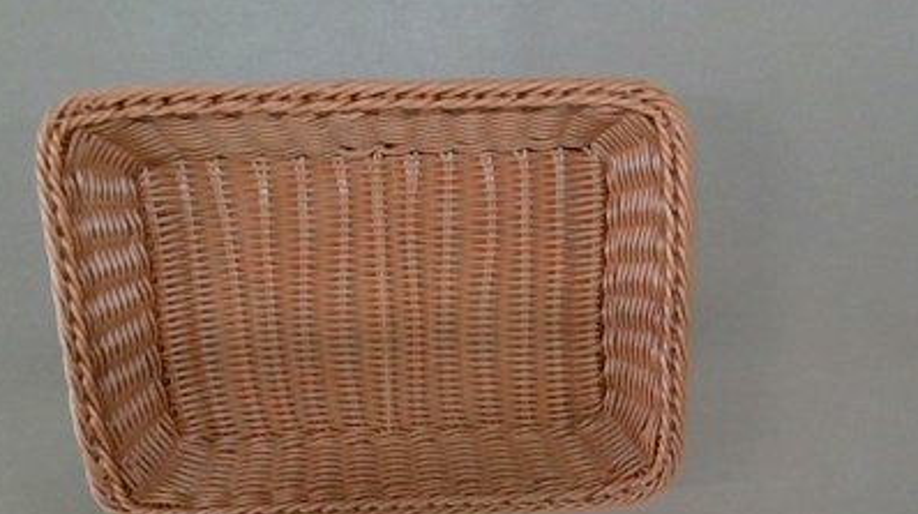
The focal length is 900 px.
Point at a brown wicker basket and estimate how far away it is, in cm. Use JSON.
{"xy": [354, 300], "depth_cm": 54.4}
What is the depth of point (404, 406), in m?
0.565
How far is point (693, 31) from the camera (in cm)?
52.0
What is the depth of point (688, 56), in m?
0.523
